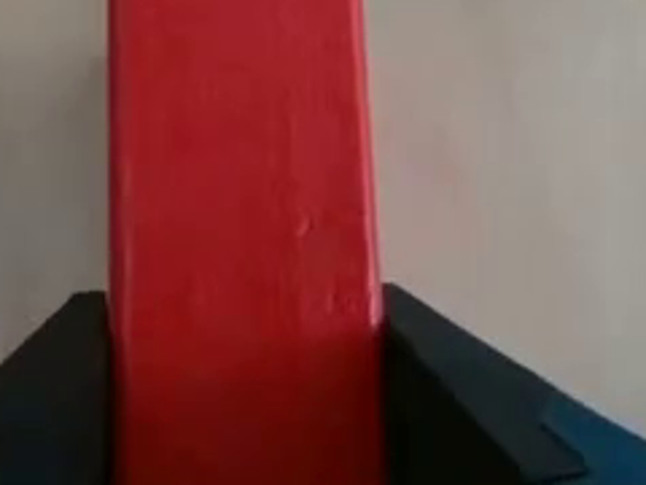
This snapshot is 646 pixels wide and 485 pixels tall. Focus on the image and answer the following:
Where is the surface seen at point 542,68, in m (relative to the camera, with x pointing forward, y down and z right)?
(0.137, -0.026, 0.032)

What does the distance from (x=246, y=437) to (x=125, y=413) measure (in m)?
0.013

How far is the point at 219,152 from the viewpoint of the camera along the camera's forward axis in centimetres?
9.6

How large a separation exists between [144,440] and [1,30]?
6.9 centimetres

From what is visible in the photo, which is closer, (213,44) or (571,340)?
(213,44)

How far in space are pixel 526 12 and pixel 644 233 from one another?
0.036 m

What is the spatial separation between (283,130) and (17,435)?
0.045 m

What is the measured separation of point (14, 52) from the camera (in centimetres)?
12.4

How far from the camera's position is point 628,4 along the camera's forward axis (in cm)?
14.0

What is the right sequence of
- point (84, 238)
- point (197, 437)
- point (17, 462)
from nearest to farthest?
1. point (17, 462)
2. point (197, 437)
3. point (84, 238)

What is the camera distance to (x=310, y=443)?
94 millimetres

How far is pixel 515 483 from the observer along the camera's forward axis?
6.8 cm

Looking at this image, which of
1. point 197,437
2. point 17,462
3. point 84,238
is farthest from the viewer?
point 84,238

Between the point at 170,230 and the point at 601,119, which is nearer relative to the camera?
the point at 170,230

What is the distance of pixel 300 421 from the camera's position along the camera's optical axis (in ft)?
0.309

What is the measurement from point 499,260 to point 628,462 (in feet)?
0.207

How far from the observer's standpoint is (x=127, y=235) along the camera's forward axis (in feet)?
0.307

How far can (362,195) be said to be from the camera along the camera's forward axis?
0.098 meters

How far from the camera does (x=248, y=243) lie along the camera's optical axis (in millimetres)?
95

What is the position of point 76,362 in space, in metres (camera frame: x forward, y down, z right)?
(0.083, 0.012, -0.024)

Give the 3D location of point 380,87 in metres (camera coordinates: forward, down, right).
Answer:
(0.133, -0.023, 0.008)

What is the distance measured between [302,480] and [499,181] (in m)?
0.059

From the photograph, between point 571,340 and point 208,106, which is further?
point 571,340
